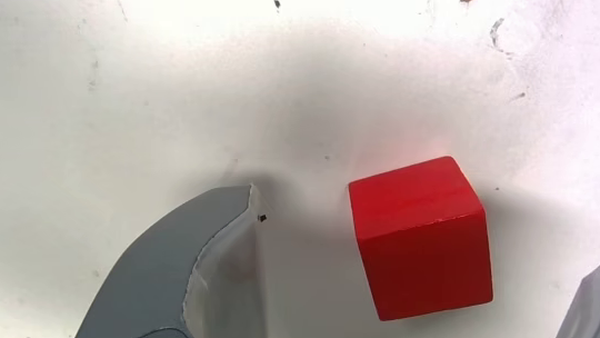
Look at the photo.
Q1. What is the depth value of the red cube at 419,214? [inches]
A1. 5.5

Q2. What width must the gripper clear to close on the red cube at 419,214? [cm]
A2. 3.9

